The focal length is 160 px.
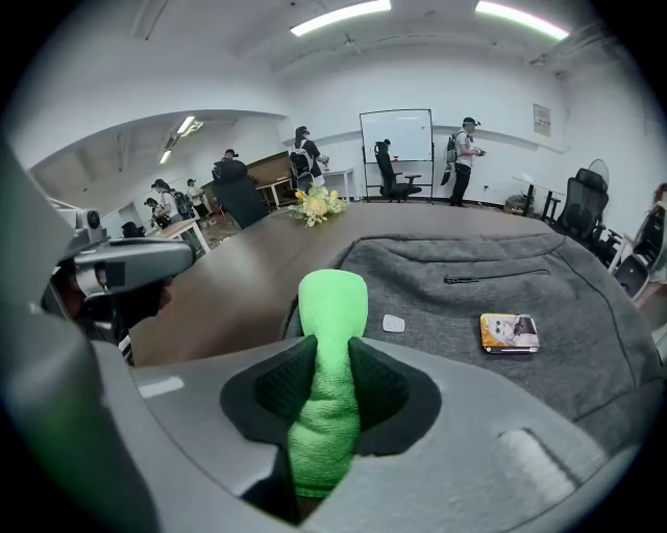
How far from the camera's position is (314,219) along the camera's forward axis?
0.484 metres

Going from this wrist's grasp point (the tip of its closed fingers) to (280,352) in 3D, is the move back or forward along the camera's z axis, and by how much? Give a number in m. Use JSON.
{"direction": "back", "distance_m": 0.028}

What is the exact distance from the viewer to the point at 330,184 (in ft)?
11.105

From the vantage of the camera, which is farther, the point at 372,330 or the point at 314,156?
the point at 314,156

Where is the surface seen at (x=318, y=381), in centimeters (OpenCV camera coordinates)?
(-1.0, 8.1, 8.9)

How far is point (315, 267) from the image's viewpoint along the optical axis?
0.300m

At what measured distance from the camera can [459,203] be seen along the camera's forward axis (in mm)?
2256

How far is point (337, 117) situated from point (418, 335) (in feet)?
11.821

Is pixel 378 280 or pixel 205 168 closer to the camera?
pixel 378 280

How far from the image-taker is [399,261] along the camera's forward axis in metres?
0.187

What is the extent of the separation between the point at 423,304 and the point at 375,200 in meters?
3.319

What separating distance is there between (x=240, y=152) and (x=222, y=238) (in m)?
2.686

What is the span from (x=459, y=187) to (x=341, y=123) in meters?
2.425

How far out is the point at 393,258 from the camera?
19.0cm

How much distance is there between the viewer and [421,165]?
2338 millimetres

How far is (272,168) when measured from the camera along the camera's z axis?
11.679ft

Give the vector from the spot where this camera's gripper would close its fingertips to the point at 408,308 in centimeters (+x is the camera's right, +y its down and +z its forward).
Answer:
(8.9, 0.1, 5.3)

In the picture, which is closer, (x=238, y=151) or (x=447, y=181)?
(x=447, y=181)

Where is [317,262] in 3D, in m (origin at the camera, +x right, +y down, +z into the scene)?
(-0.032, 0.006, 0.311)

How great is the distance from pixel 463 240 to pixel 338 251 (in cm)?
23.2

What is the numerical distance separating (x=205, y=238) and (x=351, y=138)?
12.491ft

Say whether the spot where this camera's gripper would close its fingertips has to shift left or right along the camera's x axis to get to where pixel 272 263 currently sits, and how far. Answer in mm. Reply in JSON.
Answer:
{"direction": "left", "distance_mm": 127}

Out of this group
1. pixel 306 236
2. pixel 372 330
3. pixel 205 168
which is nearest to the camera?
pixel 372 330

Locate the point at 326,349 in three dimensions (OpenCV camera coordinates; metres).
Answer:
(-0.005, 0.060, 0.097)

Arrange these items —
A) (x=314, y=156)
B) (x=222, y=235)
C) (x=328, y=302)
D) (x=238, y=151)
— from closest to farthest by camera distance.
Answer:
(x=328, y=302), (x=314, y=156), (x=222, y=235), (x=238, y=151)

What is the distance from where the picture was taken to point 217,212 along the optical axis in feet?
14.195

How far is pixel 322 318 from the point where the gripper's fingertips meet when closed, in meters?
0.012
